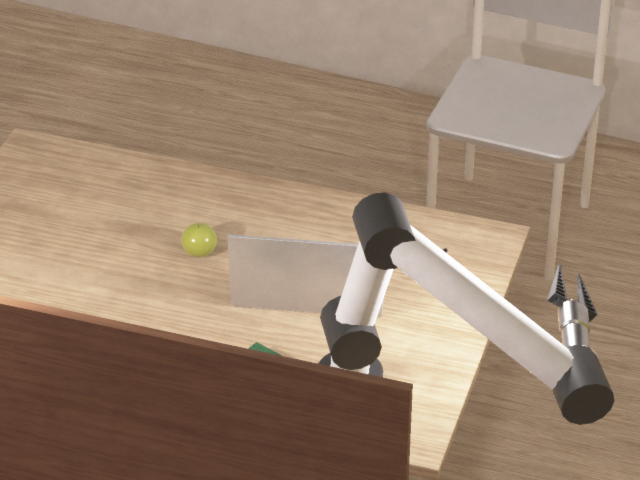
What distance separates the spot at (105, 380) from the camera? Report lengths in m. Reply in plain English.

Depth: 3.90 m.

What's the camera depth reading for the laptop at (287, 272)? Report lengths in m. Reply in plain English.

4.53 m or so.

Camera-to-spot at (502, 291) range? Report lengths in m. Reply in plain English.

4.67 m, roughly.

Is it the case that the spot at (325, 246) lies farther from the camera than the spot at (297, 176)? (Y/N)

N

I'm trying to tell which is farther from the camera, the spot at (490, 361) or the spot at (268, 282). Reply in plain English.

The spot at (490, 361) is farther.

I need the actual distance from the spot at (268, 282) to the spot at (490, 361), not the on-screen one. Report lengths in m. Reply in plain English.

Estimated: 1.48 m.

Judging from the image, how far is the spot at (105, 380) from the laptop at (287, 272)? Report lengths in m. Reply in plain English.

Around 0.74 m.

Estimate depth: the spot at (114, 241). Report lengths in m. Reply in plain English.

Its depth is about 4.81 m.

